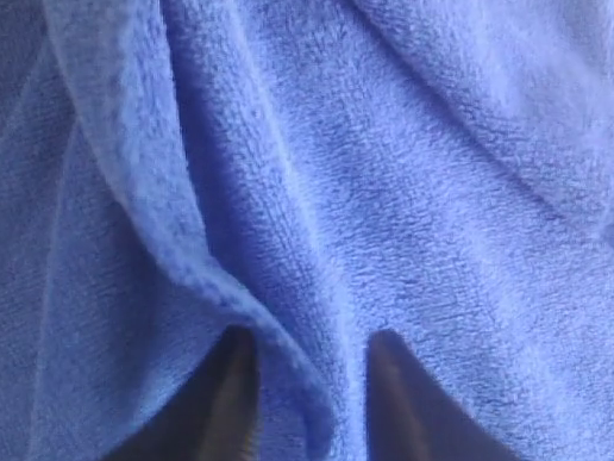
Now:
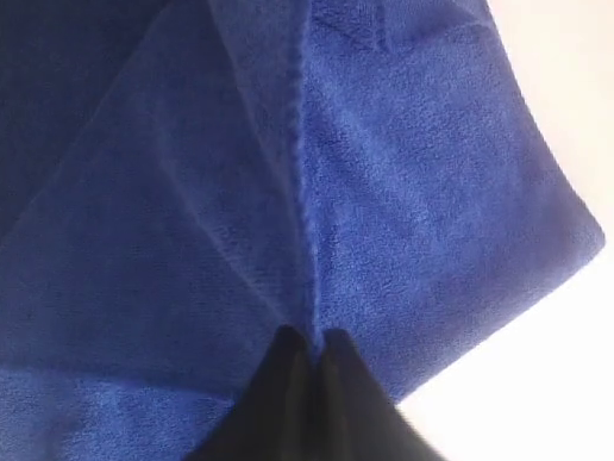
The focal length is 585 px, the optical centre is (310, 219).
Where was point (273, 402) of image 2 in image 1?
on the gripper
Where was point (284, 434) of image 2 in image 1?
on the gripper
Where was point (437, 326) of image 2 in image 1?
out of view
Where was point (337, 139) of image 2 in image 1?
[511, 400]
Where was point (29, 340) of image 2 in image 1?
out of view
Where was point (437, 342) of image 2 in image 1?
out of view
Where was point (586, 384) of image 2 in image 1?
out of view
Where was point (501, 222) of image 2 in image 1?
out of view
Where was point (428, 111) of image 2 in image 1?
out of view
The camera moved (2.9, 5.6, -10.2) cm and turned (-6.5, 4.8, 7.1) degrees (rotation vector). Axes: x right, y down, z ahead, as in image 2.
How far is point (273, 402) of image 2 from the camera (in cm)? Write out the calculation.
In image 1: it moves with the camera, so can't triangulate
Depth by eye ≈ 8.7 cm
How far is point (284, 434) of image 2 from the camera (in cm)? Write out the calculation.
In image 1: it moves with the camera, so can't triangulate
Depth by eye ≈ 7.9 cm
